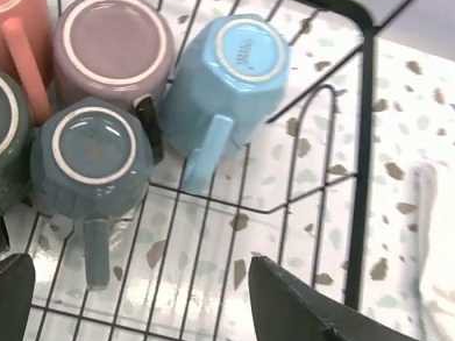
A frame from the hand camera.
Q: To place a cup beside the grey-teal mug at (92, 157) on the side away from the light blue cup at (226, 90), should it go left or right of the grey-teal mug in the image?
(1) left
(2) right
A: 1
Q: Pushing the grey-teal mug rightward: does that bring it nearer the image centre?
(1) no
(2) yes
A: 2
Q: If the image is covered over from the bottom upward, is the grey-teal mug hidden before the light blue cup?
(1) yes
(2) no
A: 1
